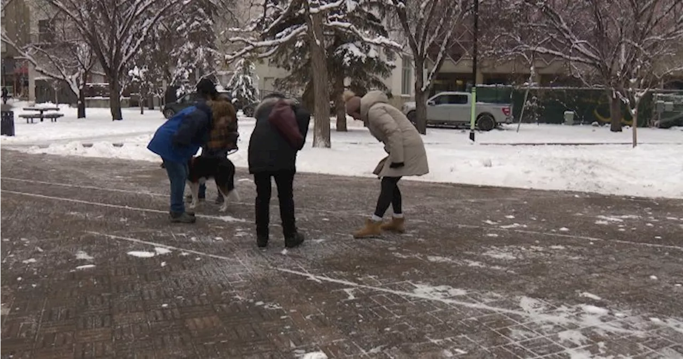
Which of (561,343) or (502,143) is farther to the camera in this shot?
(502,143)

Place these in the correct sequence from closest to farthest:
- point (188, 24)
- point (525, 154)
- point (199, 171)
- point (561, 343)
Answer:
1. point (561, 343)
2. point (199, 171)
3. point (525, 154)
4. point (188, 24)

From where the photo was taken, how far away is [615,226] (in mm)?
7957

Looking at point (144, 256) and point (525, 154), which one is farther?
point (525, 154)

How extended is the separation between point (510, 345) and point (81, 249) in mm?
4272

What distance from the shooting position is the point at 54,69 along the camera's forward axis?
3853cm

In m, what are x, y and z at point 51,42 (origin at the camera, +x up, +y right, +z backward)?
(6.89, -14.62, -34.03)

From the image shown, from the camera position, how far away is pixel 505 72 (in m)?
47.3

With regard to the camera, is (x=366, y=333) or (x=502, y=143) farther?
(x=502, y=143)

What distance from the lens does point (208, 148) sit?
8062 millimetres

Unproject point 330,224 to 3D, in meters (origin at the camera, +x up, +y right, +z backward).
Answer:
(-0.52, -0.13, -7.82)

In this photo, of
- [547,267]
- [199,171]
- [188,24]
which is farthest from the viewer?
[188,24]

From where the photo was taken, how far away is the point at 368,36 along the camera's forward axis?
20.9 meters

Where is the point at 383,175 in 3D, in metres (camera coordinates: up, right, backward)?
(0.04, 0.43, -6.83)

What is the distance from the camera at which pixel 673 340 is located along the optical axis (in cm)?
422

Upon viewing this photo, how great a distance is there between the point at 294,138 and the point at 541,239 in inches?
115

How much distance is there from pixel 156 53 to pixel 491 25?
19917 millimetres

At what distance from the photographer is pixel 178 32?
123ft

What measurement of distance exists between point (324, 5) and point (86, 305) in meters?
12.9

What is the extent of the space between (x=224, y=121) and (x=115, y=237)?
73.9 inches

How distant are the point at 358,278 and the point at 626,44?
22167 mm

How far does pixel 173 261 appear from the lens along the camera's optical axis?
604cm

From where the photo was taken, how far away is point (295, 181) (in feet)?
38.4
